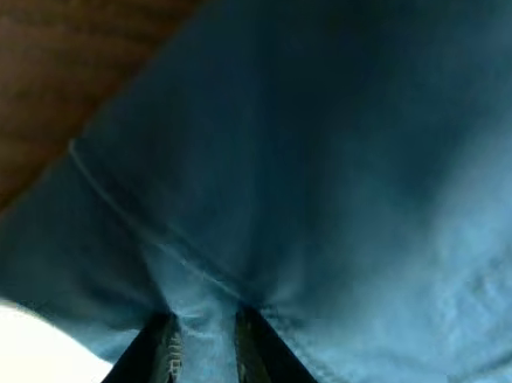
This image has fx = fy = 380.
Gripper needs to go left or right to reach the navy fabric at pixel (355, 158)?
I'd say right.
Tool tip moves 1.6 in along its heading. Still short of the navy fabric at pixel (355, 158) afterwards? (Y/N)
N
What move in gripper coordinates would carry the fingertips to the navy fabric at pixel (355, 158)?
Move 1.5 in to the right, 1.5 in up and 0.8 in forward.
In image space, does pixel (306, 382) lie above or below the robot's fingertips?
In the frame, pixel (306, 382) is below the robot's fingertips.
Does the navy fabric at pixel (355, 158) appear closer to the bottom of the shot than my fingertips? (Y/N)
N.
